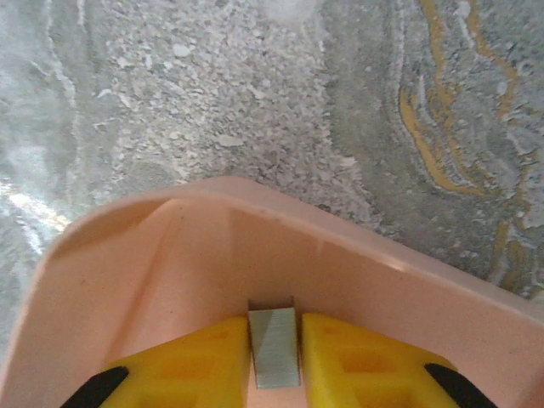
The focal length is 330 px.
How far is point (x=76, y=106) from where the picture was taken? 3.1 inches
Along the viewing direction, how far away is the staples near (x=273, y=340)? 3.4 inches
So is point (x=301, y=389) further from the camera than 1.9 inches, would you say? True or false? True
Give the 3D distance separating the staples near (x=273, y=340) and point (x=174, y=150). 2.2 inches
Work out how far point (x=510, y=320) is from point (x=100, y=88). 4.9 inches
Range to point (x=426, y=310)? 3.6 inches
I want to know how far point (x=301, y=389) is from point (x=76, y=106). 3.9 inches
